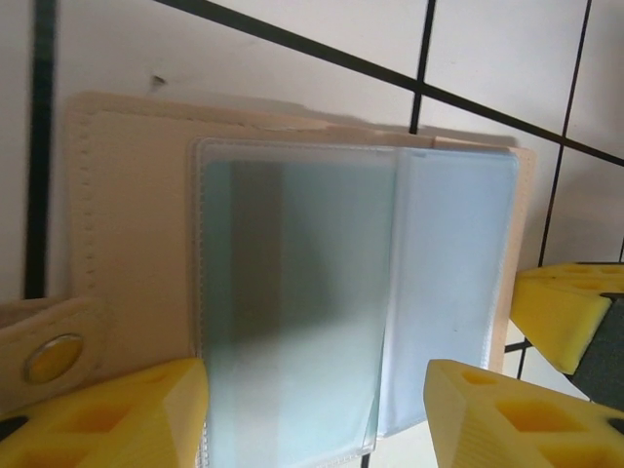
Where does the tan card holder at 128,224 sit, left or right, with respect to the gripper? Answer: Left
How far should the fingers shift up or down, in the wrist frame, to be in line with the tan card holder at 128,224? (in mm) Answer: Up 39 mm
